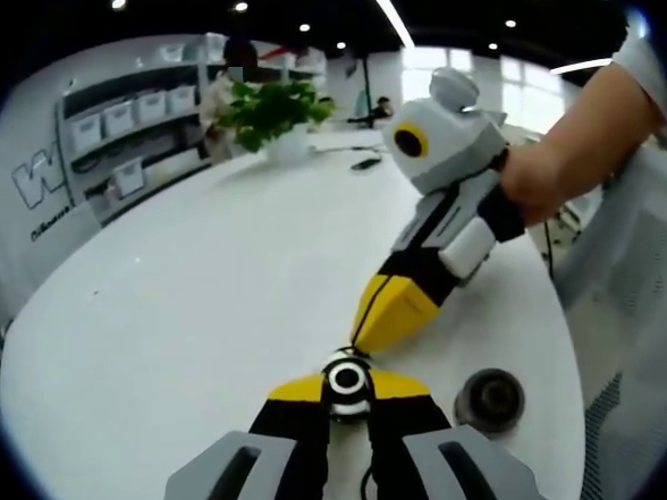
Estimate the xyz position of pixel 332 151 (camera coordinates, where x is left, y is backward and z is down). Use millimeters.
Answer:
(4, -844, -366)

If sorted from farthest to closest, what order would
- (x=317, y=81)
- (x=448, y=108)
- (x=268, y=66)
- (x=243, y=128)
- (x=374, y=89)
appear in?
1. (x=374, y=89)
2. (x=317, y=81)
3. (x=268, y=66)
4. (x=243, y=128)
5. (x=448, y=108)

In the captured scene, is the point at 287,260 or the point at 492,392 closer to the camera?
the point at 492,392

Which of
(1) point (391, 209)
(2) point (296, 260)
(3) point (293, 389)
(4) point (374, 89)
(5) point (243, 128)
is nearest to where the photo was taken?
(3) point (293, 389)

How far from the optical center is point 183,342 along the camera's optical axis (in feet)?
0.55

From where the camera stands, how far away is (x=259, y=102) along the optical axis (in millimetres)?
570

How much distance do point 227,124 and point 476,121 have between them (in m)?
0.69

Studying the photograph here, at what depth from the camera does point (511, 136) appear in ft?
11.34

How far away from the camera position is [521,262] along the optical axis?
207mm

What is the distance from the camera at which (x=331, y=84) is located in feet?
13.94

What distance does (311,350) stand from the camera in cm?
15.6

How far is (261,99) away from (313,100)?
154mm

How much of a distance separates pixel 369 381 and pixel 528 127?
18.429ft

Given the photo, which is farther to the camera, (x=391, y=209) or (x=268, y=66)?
(x=268, y=66)

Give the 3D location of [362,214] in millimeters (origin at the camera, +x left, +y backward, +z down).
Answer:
(-40, -332, -49)

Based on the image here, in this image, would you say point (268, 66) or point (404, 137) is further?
point (268, 66)

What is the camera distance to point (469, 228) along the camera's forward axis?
0.11 meters

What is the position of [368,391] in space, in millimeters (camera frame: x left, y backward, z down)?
(-17, -107, 72)

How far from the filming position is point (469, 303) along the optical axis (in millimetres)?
173

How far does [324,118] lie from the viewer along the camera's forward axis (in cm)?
66.4

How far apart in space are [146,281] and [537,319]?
439 mm

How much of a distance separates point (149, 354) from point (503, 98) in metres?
5.63

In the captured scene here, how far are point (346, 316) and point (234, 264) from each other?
0.15m
